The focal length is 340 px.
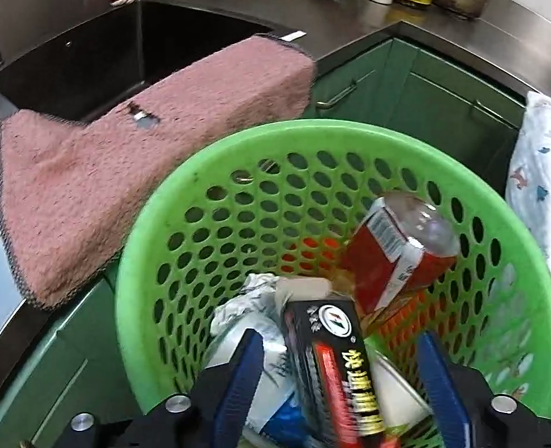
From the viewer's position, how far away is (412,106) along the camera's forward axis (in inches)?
27.63

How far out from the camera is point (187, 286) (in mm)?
232

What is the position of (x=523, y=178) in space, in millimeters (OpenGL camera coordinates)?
(296, 63, -336)

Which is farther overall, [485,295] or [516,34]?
[516,34]

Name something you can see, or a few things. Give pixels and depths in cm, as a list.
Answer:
- black glue box (332,380): 18.1 cm
- pink towel (126,157): 24.7 cm
- green basket (534,313): 17.3 cm

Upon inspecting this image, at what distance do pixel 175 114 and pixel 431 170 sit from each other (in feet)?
0.716

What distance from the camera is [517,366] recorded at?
0.166 meters

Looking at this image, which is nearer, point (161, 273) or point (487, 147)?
point (161, 273)

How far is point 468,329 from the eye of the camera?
240mm

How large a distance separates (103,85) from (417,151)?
0.590 metres

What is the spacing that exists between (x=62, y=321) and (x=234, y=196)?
6.56 inches

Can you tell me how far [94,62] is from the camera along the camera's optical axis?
51.8 cm

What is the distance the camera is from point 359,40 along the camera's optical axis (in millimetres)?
469

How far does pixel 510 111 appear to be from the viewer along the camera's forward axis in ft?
1.846

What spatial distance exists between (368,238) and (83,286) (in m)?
0.217

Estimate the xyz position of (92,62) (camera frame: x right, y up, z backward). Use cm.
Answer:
(-34.8, 29.3, -51.4)

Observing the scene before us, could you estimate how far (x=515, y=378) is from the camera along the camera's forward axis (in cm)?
16.2

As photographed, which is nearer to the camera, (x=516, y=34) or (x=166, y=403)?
(x=166, y=403)
